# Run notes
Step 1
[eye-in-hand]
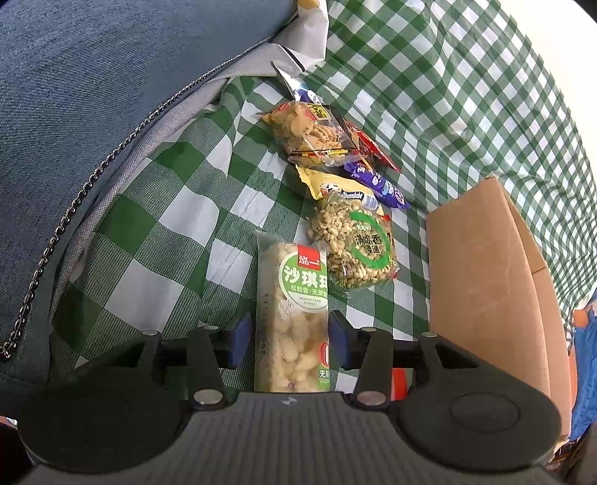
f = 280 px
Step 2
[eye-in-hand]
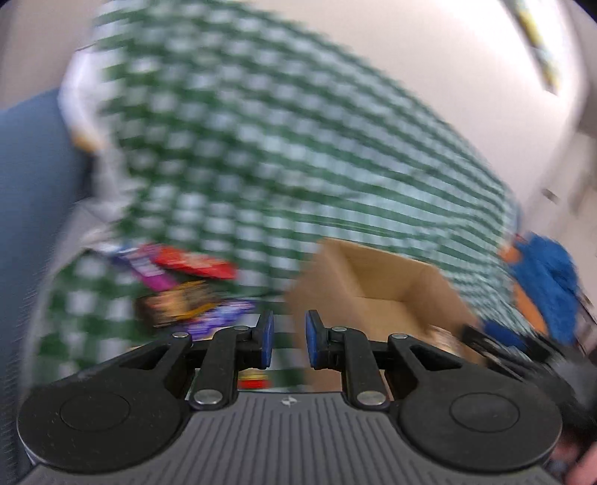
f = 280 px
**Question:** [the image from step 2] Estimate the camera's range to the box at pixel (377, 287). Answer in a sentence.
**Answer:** The scene depth at the box at pixel (377, 287) is 46.7 cm.

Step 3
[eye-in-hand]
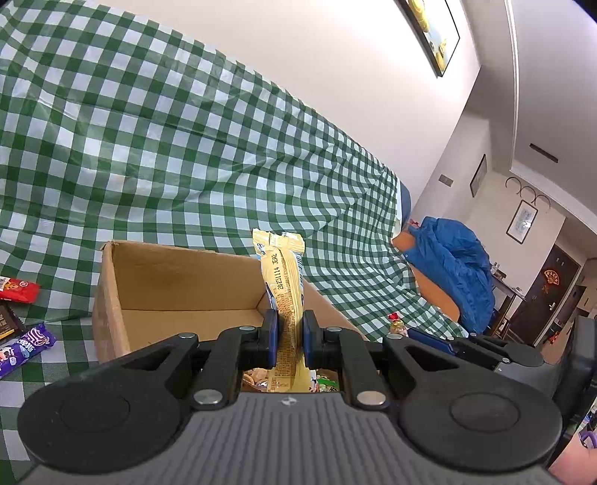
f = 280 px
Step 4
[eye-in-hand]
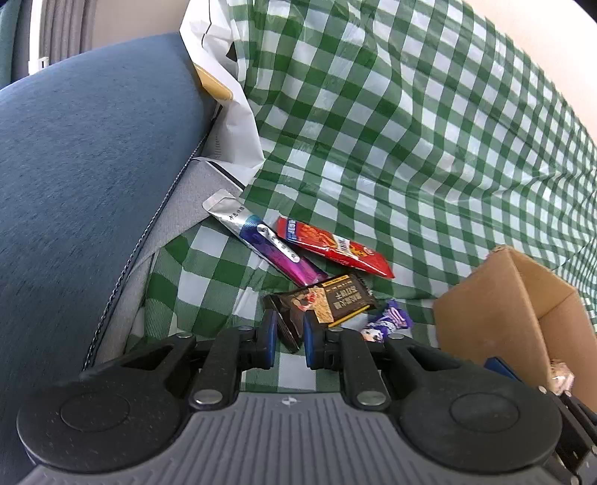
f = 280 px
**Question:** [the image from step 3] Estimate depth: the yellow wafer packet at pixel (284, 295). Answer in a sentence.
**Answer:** From the lens, the yellow wafer packet at pixel (284, 295) is about 14.2 cm away.

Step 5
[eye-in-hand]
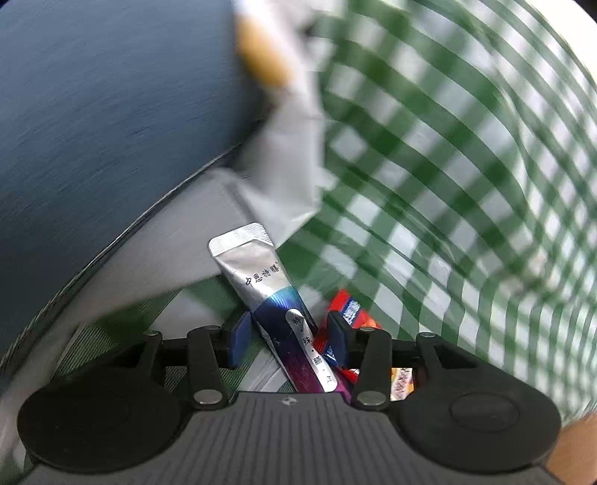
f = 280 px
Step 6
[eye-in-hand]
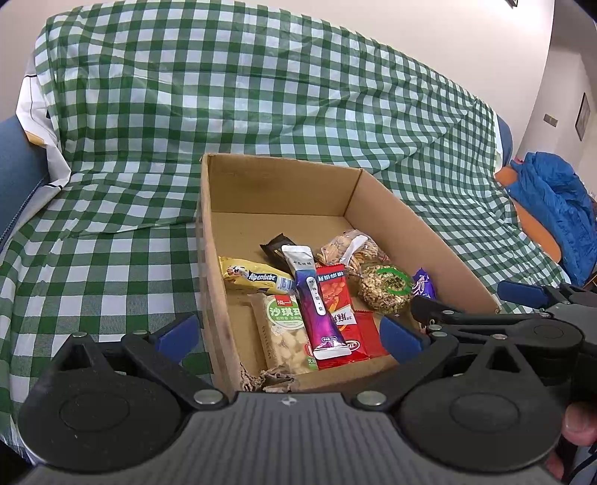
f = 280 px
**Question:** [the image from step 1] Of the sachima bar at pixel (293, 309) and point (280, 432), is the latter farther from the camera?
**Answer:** no

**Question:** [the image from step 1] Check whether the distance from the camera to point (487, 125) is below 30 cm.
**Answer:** no

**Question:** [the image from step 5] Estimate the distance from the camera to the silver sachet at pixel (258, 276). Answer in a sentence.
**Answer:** The range from the camera to the silver sachet at pixel (258, 276) is 15.0 cm.

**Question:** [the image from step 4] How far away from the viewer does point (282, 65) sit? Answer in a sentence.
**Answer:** The range from the camera to point (282, 65) is 33.6 cm.

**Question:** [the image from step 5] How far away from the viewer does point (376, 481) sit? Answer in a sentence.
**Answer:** Relative to the camera, point (376, 481) sits at a depth of 3.6 cm.

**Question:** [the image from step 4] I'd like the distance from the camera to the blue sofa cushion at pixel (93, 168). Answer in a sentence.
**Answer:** The picture puts the blue sofa cushion at pixel (93, 168) at a depth of 12.4 cm.

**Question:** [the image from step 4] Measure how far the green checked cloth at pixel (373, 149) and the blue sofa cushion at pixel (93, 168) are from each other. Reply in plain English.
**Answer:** Straight-line distance, the green checked cloth at pixel (373, 149) to the blue sofa cushion at pixel (93, 168): 41.0 cm.

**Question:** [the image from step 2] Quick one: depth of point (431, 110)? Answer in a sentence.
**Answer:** In camera coordinates, point (431, 110) has a depth of 67.0 cm.

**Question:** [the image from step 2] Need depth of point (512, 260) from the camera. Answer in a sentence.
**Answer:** Along the camera's viewing axis, point (512, 260) is 108.2 cm out.

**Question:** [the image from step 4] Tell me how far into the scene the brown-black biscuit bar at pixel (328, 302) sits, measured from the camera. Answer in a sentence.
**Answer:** The brown-black biscuit bar at pixel (328, 302) sits 25.9 cm from the camera.

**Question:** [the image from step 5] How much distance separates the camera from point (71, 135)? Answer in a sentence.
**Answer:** The depth of point (71, 135) is 6.6 cm.

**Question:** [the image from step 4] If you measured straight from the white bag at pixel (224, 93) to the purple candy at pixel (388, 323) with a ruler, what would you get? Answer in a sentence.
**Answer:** The vector from the white bag at pixel (224, 93) to the purple candy at pixel (388, 323) has a length of 29.1 cm.

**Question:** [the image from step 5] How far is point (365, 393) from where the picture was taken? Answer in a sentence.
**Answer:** The camera is separated from point (365, 393) by 6.1 cm.

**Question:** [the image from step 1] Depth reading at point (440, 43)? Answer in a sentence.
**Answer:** The distance from the camera to point (440, 43) is 35.9 cm.

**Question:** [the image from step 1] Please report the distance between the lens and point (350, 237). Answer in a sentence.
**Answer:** From where the picture was taken, point (350, 237) is about 22.5 cm away.

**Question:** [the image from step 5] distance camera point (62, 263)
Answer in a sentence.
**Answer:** Relative to the camera, point (62, 263) sits at a depth of 9.1 cm.

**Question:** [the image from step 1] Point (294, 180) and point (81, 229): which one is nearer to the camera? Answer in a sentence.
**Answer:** Of the two, point (294, 180) and point (81, 229), the one nearest the camera is point (81, 229).

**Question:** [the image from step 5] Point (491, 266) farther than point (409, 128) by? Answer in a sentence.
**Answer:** Depth-wise, point (491, 266) exceeds point (409, 128) by 4.8 cm.

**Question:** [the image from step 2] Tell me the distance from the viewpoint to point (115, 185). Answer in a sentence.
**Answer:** Seen from the camera, point (115, 185) lies at a depth of 32.7 cm.

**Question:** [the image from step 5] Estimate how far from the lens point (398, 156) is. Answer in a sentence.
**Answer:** Seen from the camera, point (398, 156) lies at a depth of 27.3 cm.

